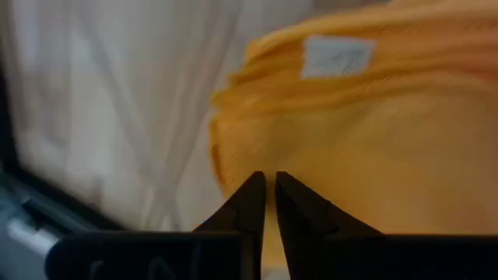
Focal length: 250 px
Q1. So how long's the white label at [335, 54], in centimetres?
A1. around 3.1 cm

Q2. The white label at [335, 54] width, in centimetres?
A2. around 1.8 cm

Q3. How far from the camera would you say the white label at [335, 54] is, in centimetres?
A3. around 12.1 cm

